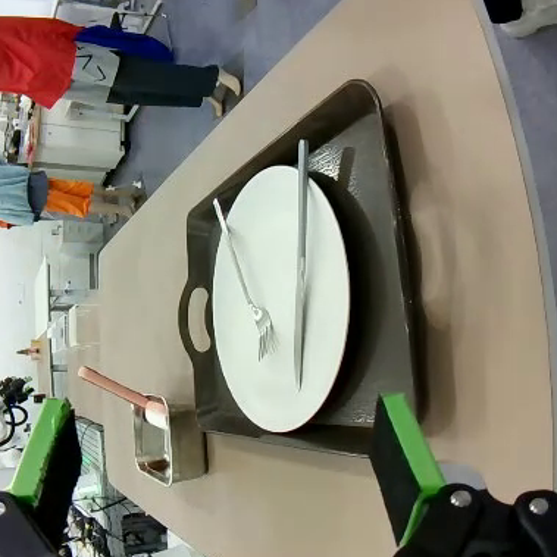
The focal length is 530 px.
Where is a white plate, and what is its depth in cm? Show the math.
Location: (262, 215)
Endpoints: (280, 166), (280, 431)
Apparent size = 431 - 166 = 265 px
Physical size ~ 25.5 cm
Depth = focal length * physical size / apparent size = 530 * 25.5 / 265 = 51.0 cm
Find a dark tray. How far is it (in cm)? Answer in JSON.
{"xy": [354, 162], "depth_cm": 44.0}
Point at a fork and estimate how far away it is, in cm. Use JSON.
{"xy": [262, 321], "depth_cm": 54.5}
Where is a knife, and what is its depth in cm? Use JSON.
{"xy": [302, 147], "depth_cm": 46.1}
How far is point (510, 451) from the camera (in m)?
0.288
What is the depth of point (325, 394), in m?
0.430
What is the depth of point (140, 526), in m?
1.811
